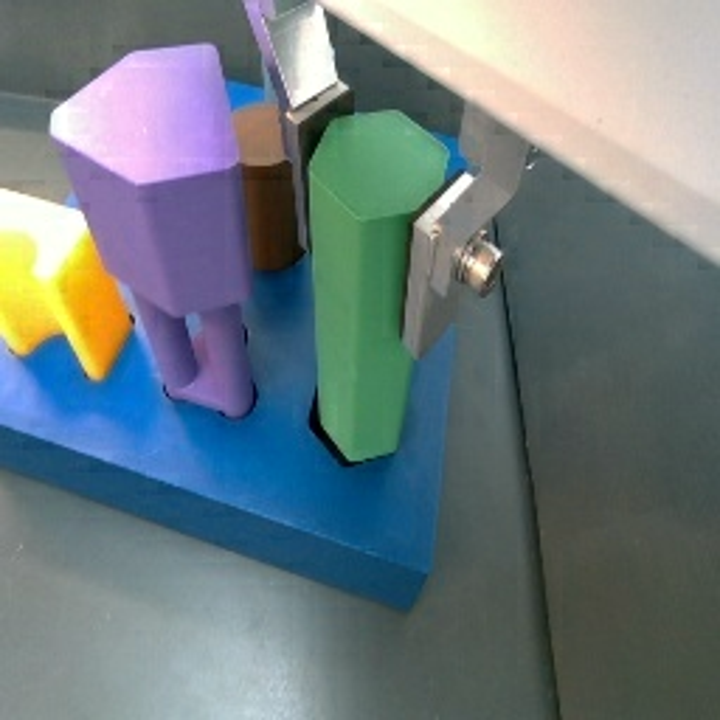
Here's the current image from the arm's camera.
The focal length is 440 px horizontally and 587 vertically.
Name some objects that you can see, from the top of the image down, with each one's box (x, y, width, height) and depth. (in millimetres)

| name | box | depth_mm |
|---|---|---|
| purple plastic block | [51, 45, 202, 371] | 119 |
| brown cylinder | [233, 104, 71, 166] | 200 |
| yellow plastic block | [0, 188, 132, 192] | 166 |
| blue board | [0, 259, 453, 349] | 185 |

